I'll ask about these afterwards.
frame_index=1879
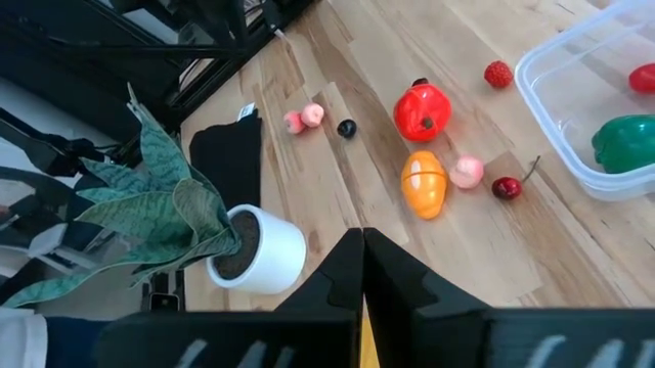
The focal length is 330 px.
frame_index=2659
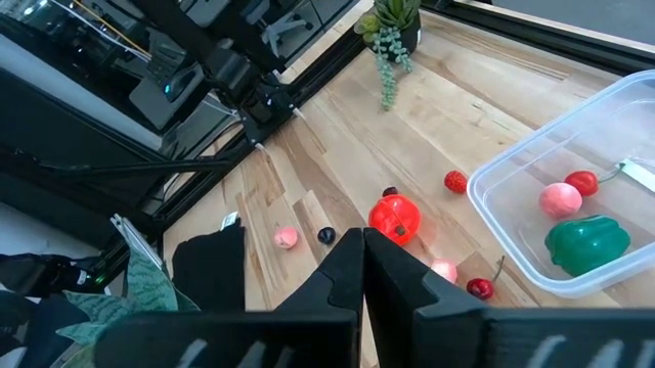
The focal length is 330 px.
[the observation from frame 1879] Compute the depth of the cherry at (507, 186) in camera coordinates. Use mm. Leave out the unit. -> 292
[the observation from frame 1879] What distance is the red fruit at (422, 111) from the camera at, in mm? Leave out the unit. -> 342
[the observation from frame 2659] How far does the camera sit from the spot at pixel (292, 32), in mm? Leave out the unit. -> 3365
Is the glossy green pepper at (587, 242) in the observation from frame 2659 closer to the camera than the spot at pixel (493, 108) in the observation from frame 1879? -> yes
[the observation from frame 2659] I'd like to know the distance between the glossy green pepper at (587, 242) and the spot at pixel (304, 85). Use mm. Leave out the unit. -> 587
